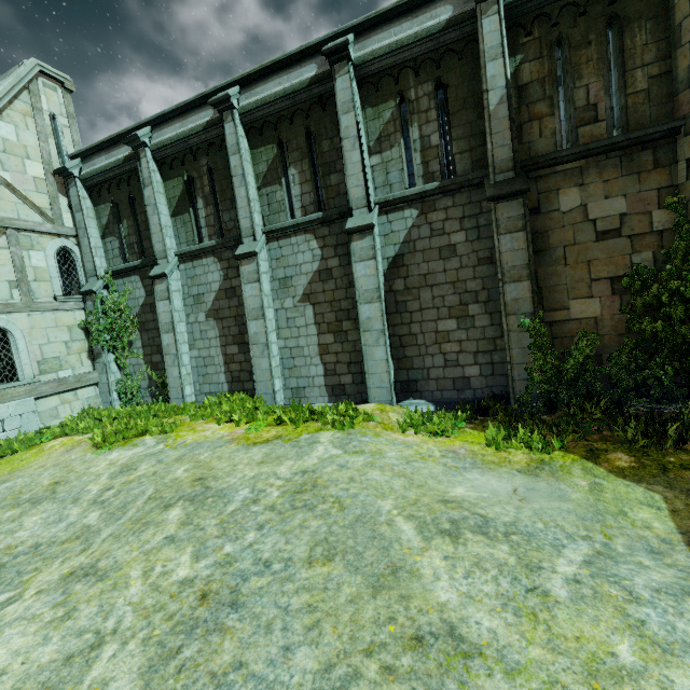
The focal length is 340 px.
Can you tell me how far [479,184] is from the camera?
870 centimetres

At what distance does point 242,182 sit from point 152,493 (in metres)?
8.87

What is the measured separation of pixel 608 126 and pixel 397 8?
5860mm

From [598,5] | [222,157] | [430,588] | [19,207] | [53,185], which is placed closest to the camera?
[430,588]

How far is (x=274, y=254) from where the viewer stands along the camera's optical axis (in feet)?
35.9

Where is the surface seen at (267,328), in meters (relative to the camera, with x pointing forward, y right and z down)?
(10.62, -2.37, -0.51)

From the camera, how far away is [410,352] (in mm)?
9562

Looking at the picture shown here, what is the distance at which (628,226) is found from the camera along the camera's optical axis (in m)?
7.69

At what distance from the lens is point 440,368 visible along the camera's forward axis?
9305 millimetres

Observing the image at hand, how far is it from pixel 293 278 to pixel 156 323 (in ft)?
19.7

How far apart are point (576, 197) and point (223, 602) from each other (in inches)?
392

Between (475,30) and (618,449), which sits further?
(475,30)

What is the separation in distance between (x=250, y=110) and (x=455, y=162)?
20.6 feet

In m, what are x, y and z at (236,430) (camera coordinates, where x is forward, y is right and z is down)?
(8.48, -2.66, 2.11)

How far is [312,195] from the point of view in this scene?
10312 mm

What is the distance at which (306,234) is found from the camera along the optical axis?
34.4 ft

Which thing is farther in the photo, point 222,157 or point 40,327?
point 40,327

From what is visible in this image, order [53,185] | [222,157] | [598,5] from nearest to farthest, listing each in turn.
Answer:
1. [598,5]
2. [222,157]
3. [53,185]

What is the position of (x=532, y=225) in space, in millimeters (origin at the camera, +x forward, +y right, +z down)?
(8359, 4532, -2887)

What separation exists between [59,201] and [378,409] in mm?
14365

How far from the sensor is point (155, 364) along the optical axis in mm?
13070

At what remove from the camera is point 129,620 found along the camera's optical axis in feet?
10.6

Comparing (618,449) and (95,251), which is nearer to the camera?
(618,449)
